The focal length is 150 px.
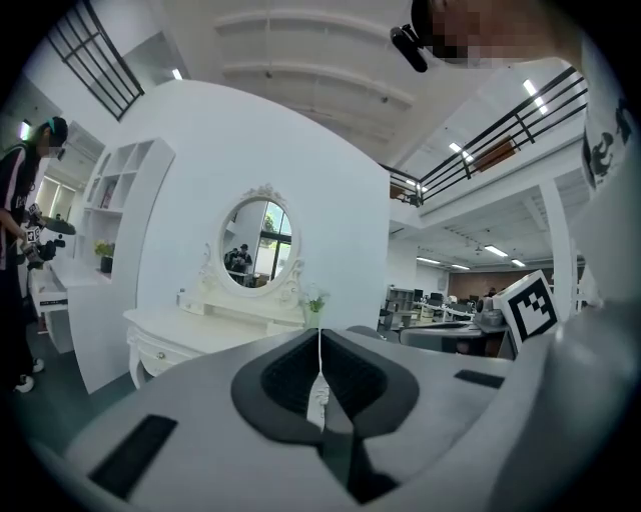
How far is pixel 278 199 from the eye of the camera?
88.5 cm

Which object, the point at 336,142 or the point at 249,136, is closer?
the point at 249,136

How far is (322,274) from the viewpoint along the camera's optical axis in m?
0.935

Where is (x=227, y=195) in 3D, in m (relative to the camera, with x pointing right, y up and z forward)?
(-0.602, 0.396, 0.850)

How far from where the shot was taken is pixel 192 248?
783 mm

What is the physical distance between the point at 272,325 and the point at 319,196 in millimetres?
827

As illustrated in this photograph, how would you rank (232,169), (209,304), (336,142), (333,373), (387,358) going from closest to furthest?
(387,358)
(333,373)
(209,304)
(232,169)
(336,142)

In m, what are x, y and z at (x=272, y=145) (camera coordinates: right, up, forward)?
(-0.353, 0.820, 0.938)

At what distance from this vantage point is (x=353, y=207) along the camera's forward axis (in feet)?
3.348

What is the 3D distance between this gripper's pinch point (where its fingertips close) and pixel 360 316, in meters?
0.965

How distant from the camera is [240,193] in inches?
34.16

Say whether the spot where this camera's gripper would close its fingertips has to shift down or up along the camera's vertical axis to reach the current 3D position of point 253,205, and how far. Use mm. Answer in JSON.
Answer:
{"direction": "up", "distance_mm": 385}

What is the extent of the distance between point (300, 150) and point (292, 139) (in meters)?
0.129

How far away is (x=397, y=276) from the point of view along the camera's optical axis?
4.085 meters

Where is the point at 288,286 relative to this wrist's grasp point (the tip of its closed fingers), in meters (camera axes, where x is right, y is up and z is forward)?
(-0.196, -0.123, 0.756)

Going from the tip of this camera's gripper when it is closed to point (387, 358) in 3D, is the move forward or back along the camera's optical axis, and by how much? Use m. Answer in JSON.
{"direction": "back", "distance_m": 0.047}

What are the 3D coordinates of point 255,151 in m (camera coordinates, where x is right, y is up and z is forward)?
(-0.467, 0.757, 0.909)

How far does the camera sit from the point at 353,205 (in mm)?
1021

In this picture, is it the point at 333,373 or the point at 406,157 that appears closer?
the point at 333,373

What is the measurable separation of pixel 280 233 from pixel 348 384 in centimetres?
91.4

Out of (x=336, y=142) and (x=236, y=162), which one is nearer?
(x=236, y=162)

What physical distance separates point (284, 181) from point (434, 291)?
258.82 inches

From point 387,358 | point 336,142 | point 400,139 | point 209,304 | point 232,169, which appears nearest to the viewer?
point 387,358

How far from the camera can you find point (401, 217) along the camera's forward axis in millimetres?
3072

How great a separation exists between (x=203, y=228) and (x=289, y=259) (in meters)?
0.592

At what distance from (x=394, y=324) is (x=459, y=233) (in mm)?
2884

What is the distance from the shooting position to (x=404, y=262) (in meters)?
4.171
